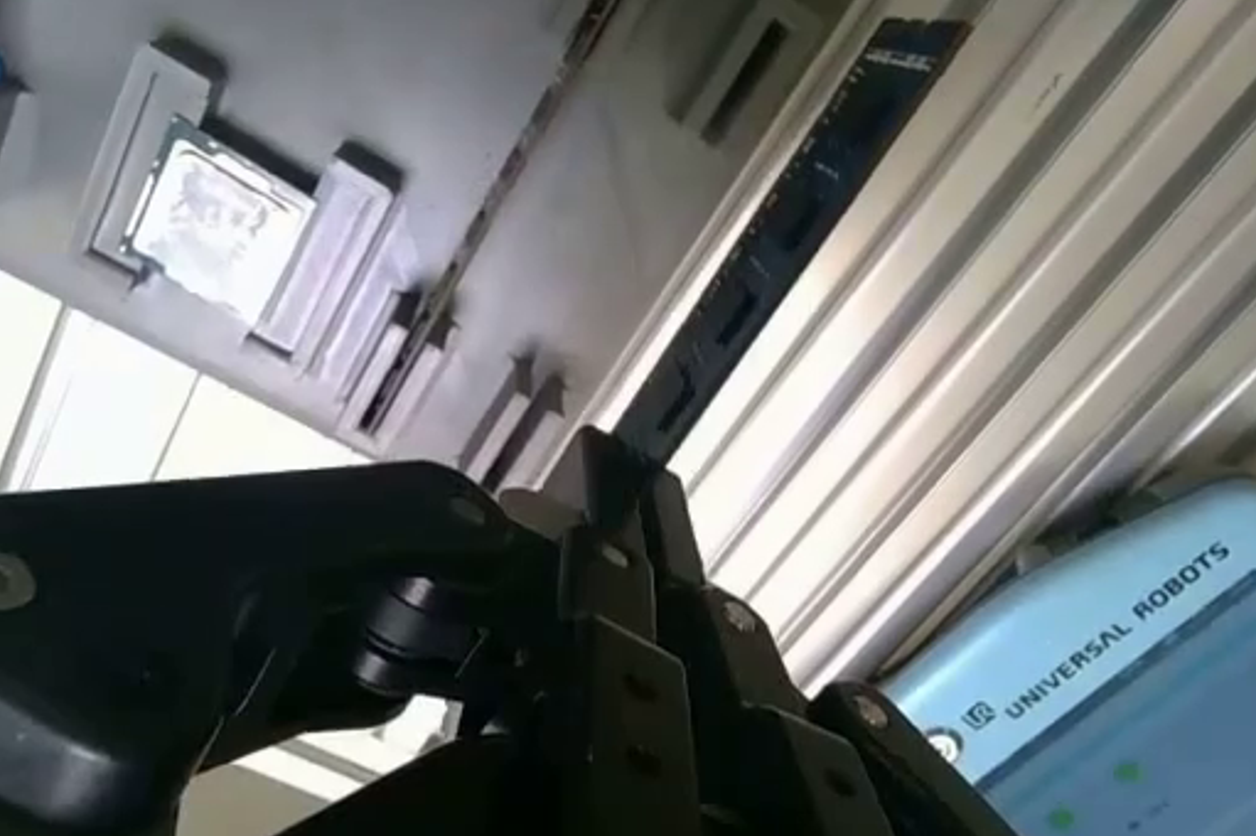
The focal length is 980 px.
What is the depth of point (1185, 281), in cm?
27.4
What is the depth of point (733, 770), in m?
0.098
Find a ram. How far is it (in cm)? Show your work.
Location: (780, 234)
Edges: (635, 444), (930, 20)
Size in pixels = sqrt((930 - 635)^2 + (444 - 20)^2) = 517 px
Real size ≈ 7.1 cm
Distance = focal length * real size / size in pixels = 980 * 7.1 / 517 = 13.5 cm
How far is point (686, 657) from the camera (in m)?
0.117
